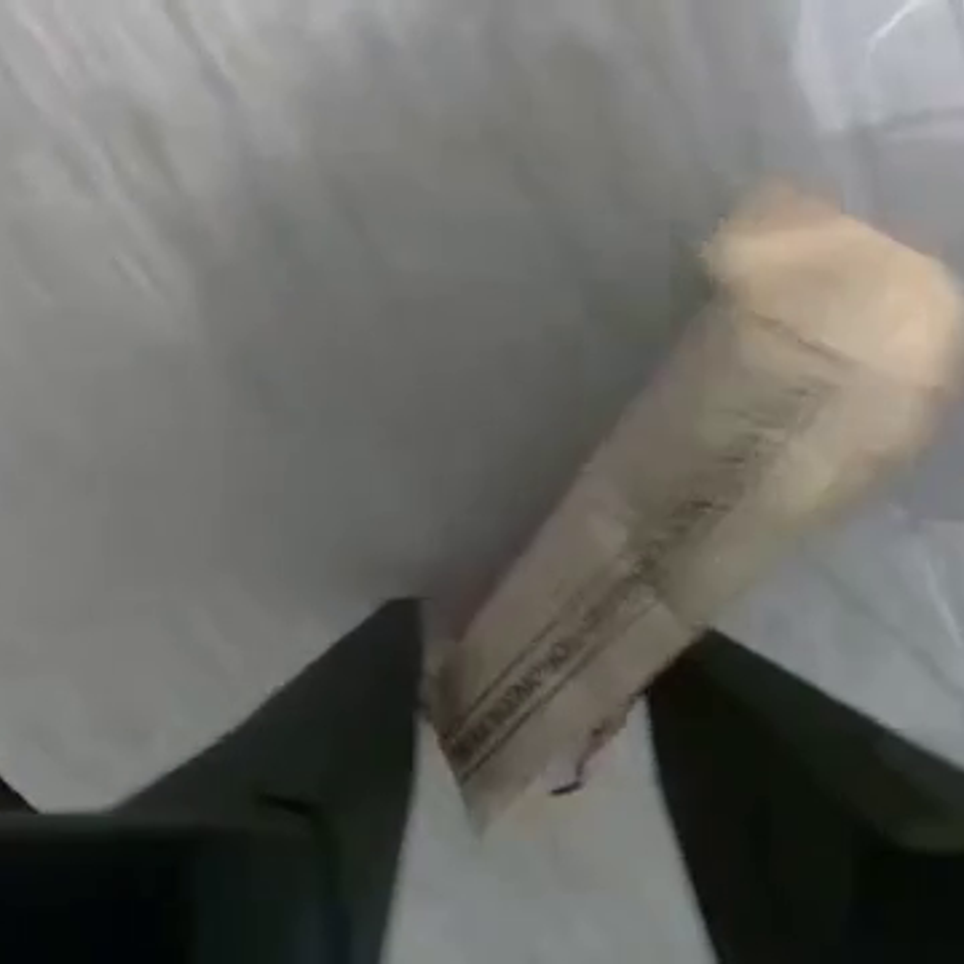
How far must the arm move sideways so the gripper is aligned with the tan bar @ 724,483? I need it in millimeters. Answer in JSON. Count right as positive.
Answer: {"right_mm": 16}
